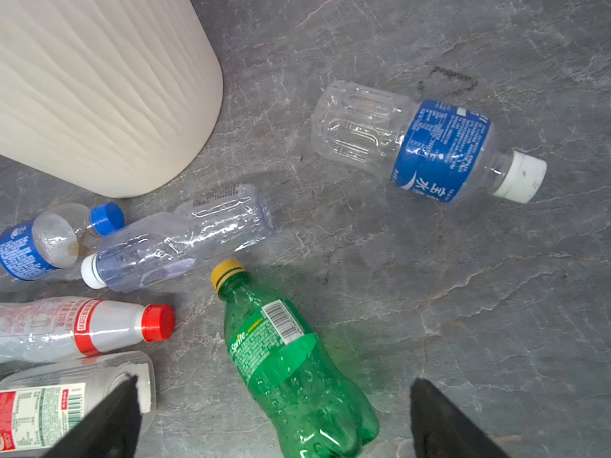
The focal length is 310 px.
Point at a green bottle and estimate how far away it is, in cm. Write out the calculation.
Location: (320, 412)
Edges: (250, 391), (319, 342)
Apparent span = sqrt((319 - 250)^2 + (391 - 342)^2) = 85 px
Actual span: about 5.5 cm
Distance = focal length * actual span / apparent span = 310 * 5.5 / 85 = 20.1 cm
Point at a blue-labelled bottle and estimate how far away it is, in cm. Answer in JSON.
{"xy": [429, 144], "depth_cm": 21.8}
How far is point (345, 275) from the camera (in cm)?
26.8
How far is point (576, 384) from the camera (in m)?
0.207
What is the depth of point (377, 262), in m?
0.264
